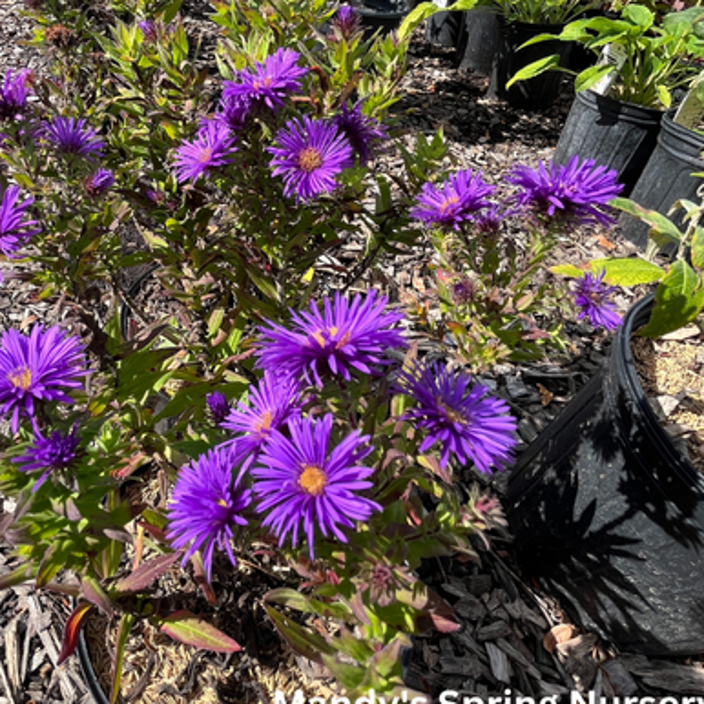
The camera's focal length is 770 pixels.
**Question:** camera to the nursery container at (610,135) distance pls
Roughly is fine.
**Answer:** approx. 1.3 m

